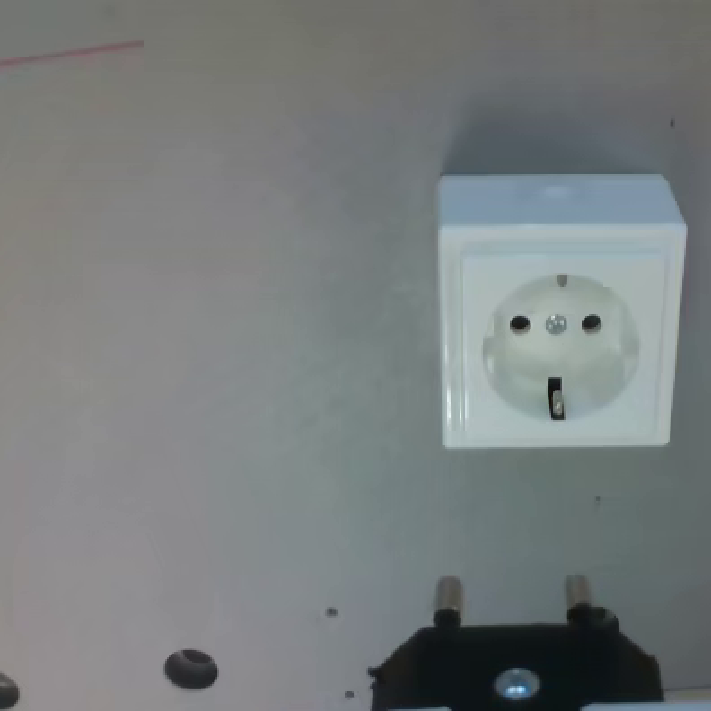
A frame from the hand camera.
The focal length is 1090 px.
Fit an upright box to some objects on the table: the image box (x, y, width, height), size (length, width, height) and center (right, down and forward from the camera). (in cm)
1. white power socket: [438, 176, 248, 271]; [6.1, 5.9, 5.1]; [5.4, -1.4, 29.3] cm

